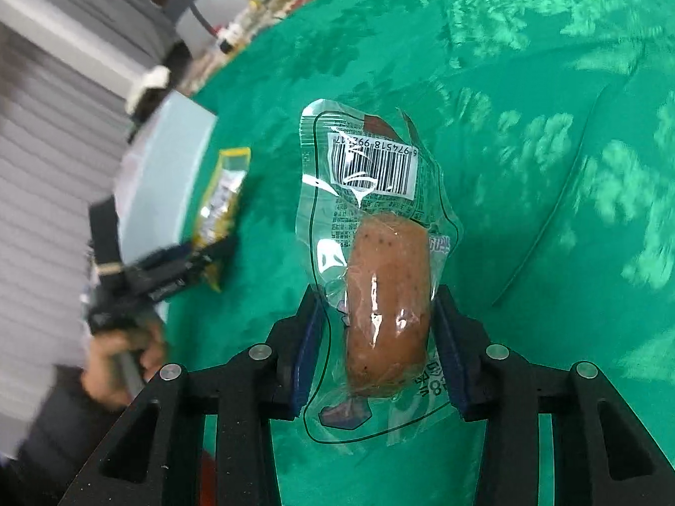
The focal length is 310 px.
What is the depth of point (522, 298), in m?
0.141
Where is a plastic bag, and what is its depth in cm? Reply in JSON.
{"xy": [377, 226], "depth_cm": 10.9}
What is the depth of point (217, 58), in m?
1.015
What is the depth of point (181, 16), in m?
1.118
